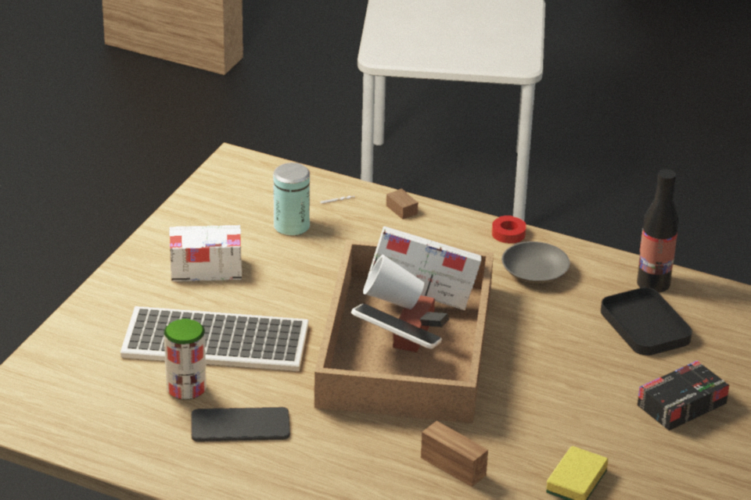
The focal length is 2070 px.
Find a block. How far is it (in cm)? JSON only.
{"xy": [454, 454], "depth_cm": 320.7}
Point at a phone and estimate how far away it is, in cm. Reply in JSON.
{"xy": [240, 424], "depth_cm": 331.1}
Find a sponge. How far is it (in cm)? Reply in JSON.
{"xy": [576, 475], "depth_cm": 320.3}
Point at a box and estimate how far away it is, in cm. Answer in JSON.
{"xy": [683, 395], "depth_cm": 334.7}
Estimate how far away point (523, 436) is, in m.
3.317
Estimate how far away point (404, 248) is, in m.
3.533
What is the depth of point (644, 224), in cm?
359.6
